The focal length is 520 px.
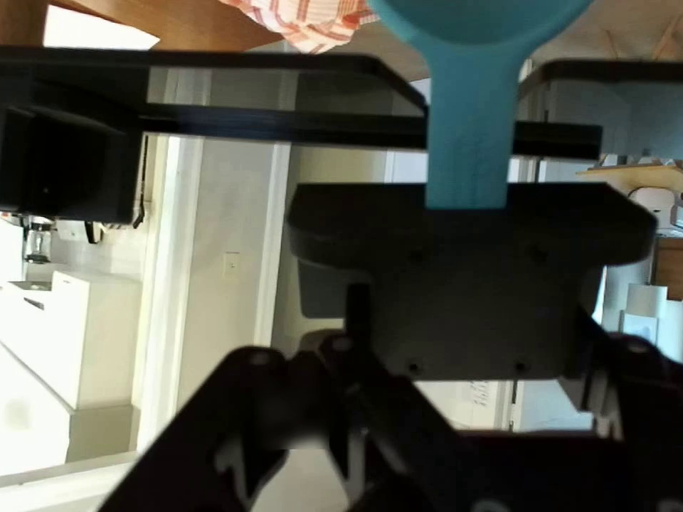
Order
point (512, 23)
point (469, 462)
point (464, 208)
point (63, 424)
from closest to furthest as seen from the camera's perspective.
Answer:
point (469, 462) → point (512, 23) → point (464, 208) → point (63, 424)

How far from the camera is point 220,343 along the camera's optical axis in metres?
2.732

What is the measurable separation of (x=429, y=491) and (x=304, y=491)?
351.1 centimetres

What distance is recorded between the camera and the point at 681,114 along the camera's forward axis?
137 millimetres

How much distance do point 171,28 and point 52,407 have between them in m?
2.946

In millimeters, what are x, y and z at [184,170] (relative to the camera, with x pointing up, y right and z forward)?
(411, -750, 2528)

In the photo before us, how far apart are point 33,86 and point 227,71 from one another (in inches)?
3.09

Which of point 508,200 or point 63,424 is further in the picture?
point 63,424

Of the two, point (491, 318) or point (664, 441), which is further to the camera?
point (491, 318)

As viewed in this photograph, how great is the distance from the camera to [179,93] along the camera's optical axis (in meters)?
0.177

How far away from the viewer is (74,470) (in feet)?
7.455

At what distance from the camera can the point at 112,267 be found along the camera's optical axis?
3.270m

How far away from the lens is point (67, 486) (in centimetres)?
221.8

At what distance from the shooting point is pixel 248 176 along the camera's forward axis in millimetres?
2745

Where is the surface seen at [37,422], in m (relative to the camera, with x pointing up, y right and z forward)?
(-1.016, -1.847, 3.231)

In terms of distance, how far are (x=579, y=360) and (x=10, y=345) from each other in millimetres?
4443

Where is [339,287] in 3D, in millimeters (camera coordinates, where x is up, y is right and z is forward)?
(-9, -1, 152)

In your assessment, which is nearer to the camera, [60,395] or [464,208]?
[464,208]

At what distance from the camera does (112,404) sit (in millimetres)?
3011

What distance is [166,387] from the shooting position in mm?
2553

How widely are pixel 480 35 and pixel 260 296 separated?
9.178ft

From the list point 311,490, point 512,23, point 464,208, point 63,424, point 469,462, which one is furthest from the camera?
point 311,490

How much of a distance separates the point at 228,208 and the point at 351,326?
2628mm
